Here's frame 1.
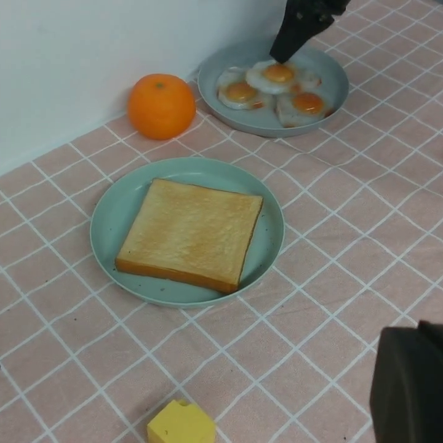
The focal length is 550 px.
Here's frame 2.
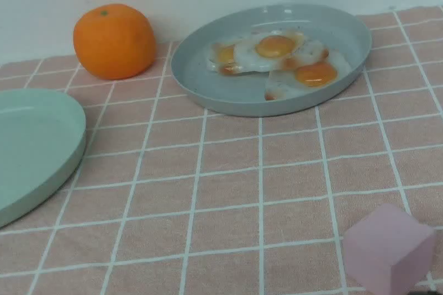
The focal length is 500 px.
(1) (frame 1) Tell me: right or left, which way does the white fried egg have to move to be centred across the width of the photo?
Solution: Left.
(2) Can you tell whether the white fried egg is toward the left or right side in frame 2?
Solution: Right.
